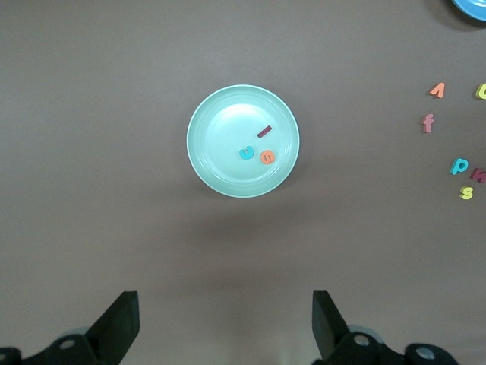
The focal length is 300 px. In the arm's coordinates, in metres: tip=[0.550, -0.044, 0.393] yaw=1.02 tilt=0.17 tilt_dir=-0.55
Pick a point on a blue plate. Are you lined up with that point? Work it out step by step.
Blue plate: pixel (228, 121)
Where the gripper would land: (239, 164)
Gap right in the picture: about -0.018 m
Gap up in the picture: about 0.078 m
Picture right, in the arm's axes = (cos(yaw), sin(yaw)) = (cos(1.02), sin(1.02)) = (0.523, 0.852)
Picture up, in the arm's axes = (-sin(yaw), cos(yaw)) = (-0.852, 0.523)
Move = gap right * picture right + gap up * picture up = -0.018 * (0.523, 0.852) + 0.078 * (-0.852, 0.523) = (-0.076, 0.025) m
Goal = tip + move = (0.550, -0.044) + (-0.076, 0.025) = (0.474, -0.019) m
Distance to move = sqrt((-0.076)^2 + 0.025^2) = 0.080 m
Lined up (within 0.02 m)? 0.080 >= 0.02, so no
